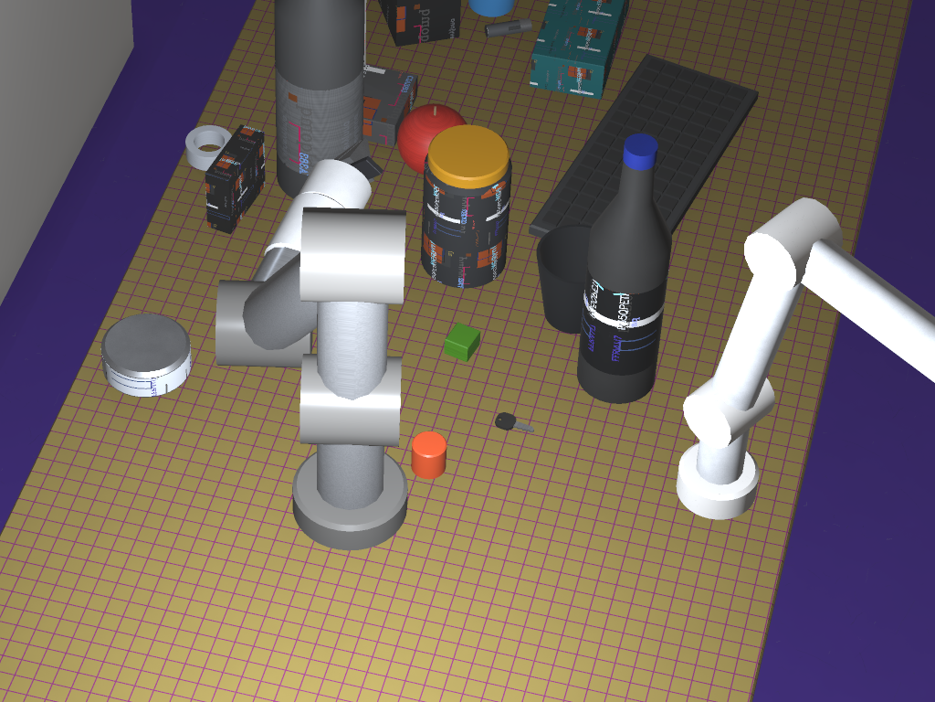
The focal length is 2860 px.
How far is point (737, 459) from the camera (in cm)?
261.3
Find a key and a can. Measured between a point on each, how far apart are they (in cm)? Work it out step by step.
Key: pixel (510, 422), depth ~ 271.8 cm
Can: pixel (146, 355), depth ~ 271.7 cm
Gap in the image plane ~ 35.2 cm
Depth gap = 271.8 - 271.7 = 0.1 cm
Total distance = sqrt(gap in the image plane**2 + depth gap**2) = sqrt(35.2**2 + 0.1**2) = 35.2 cm
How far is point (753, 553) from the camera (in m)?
2.623
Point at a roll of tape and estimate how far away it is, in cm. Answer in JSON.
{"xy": [204, 139], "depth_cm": 296.7}
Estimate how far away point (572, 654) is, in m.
2.536
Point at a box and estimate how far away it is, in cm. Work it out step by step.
Pixel: (235, 179)
Edges: (207, 218), (264, 137)
Apparent span = sqrt((264 - 207)**2 + (218 - 137)**2) = 99 px
Real span ~ 9.9 cm
Distance from the camera = focal length * real span / apparent span = 2860 * 9.9 / 99 = 286.0 cm
